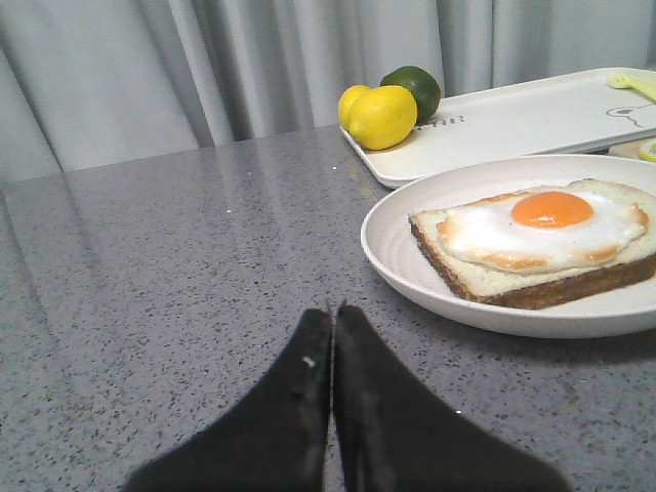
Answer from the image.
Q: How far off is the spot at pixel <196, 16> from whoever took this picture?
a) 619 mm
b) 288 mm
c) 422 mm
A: a)
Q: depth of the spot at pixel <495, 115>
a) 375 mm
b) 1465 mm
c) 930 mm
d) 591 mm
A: d)
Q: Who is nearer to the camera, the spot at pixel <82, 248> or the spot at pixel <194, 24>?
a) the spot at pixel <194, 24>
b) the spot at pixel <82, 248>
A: b)
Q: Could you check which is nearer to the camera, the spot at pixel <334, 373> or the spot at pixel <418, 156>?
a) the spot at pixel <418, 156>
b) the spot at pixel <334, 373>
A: b)
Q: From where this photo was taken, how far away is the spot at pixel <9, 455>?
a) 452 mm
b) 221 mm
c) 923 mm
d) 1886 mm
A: b)
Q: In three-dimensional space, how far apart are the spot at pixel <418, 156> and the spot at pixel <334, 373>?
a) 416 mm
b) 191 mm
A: a)
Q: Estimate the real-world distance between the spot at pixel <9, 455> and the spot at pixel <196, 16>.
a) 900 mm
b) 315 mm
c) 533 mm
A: c)
